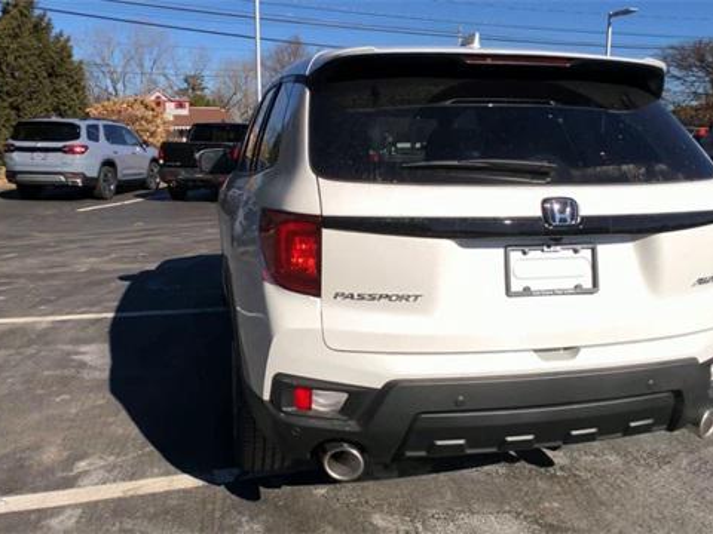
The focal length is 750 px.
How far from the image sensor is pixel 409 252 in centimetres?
248

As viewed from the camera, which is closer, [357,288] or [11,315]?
[357,288]

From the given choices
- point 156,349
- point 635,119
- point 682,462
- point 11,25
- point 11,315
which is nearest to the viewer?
point 635,119

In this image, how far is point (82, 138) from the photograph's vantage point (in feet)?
53.6

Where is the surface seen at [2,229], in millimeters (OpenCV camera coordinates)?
(-5554, -595, 12042)

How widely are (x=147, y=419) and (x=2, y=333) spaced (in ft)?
7.51

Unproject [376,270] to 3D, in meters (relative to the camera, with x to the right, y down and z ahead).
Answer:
(0.07, 0.01, 2.48)

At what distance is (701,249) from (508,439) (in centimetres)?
103

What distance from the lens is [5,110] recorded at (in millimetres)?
18920

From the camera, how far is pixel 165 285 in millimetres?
7309

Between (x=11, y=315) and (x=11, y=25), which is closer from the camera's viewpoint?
(x=11, y=315)

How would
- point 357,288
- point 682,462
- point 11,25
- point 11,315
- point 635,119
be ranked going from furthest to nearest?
point 11,25
point 11,315
point 682,462
point 635,119
point 357,288

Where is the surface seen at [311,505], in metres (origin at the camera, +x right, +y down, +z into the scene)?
(-0.19, 1.00, 3.15)

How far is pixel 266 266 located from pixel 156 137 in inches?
1454

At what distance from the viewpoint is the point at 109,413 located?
13.6 feet

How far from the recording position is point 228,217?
4.03 metres

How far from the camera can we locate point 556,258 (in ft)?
8.43

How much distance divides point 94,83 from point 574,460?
70.1m

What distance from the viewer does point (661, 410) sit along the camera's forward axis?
8.87ft

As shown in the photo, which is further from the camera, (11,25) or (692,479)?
(11,25)

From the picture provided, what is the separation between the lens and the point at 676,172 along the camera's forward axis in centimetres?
281

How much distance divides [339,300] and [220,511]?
119cm

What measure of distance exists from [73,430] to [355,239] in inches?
89.1
